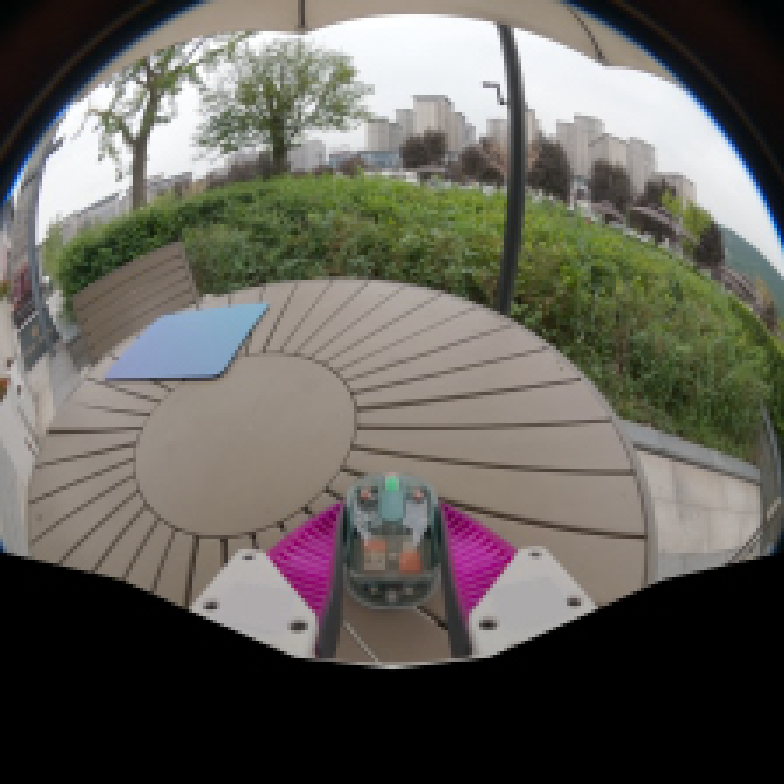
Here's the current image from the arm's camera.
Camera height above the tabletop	199 mm.
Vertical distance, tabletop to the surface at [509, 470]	0 mm.
